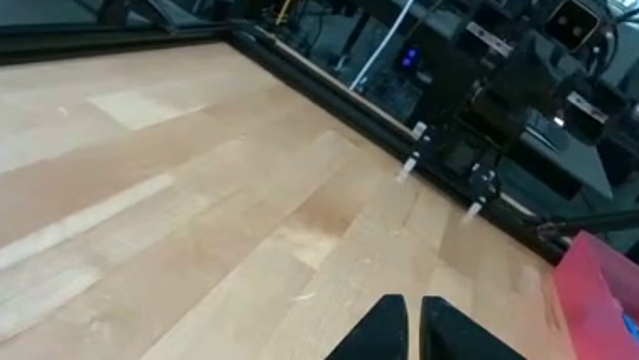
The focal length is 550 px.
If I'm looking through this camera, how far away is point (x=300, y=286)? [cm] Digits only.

40.3

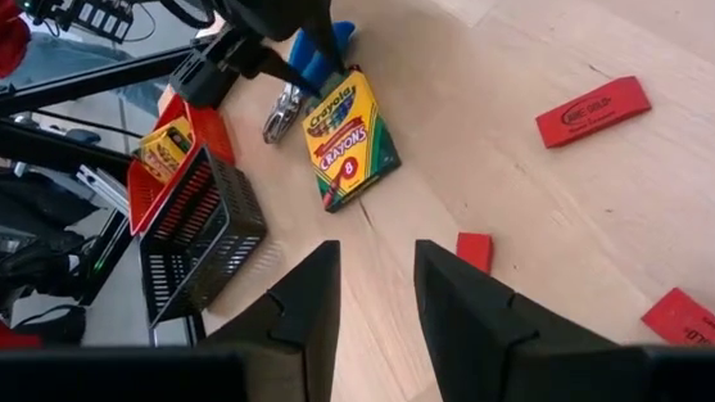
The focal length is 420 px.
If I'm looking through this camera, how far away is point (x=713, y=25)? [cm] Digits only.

19.9

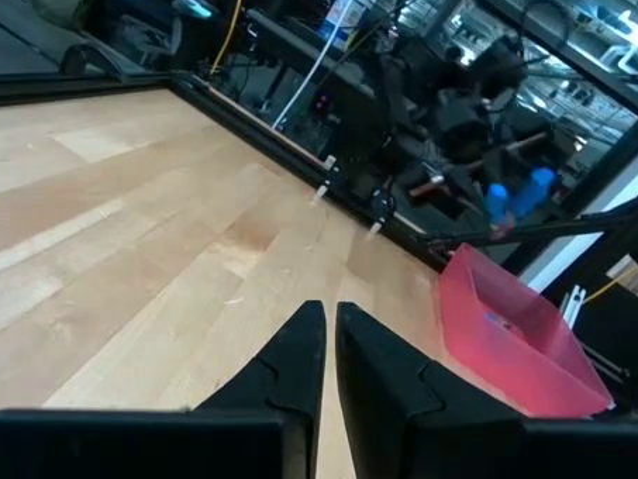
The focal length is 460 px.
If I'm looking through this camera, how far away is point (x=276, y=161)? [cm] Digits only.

77.2

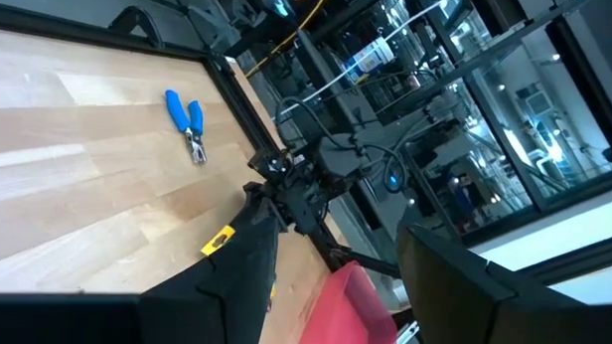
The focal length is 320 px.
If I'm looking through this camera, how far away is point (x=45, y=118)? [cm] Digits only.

35.1

